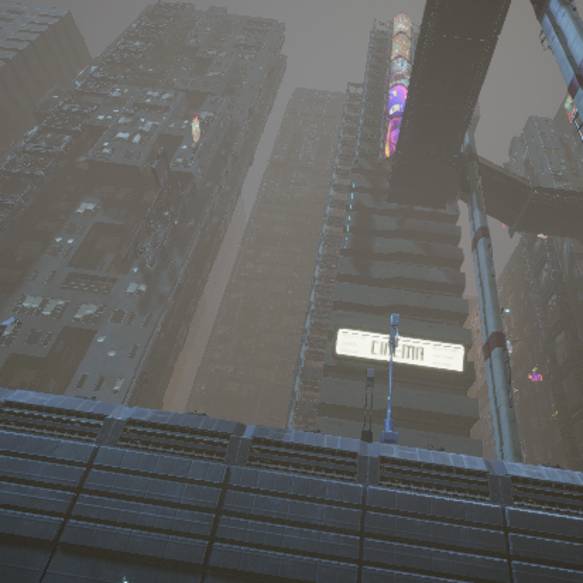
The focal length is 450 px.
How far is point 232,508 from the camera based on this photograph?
20.6 m

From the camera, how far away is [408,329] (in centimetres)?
3822

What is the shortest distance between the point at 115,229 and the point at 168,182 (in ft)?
24.4

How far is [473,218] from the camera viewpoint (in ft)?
115

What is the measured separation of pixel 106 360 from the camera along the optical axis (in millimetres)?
40195

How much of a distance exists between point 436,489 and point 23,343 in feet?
116

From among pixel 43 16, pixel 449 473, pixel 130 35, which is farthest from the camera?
pixel 43 16

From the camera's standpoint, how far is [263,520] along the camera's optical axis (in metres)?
20.6

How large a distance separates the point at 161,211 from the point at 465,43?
112 ft

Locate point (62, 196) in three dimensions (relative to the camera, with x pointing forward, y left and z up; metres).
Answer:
(50.61, 24.67, 10.63)

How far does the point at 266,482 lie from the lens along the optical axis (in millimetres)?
21139

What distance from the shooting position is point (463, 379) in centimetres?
3598

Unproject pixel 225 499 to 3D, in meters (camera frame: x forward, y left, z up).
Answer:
(20.86, 2.66, -8.54)

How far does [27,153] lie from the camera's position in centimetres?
5139

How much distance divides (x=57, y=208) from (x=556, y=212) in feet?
166

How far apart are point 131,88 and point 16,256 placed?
2625cm

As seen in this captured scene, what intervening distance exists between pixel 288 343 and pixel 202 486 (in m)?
48.6

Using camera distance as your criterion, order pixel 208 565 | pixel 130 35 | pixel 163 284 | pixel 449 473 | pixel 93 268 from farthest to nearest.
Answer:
pixel 130 35 → pixel 93 268 → pixel 163 284 → pixel 449 473 → pixel 208 565

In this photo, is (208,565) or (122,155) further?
(122,155)

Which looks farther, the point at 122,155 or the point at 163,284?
the point at 122,155

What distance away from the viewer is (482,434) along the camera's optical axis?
63.7 metres

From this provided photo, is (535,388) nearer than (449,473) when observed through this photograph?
No

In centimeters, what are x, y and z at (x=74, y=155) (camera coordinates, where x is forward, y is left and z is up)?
(5251, 2473, 1583)
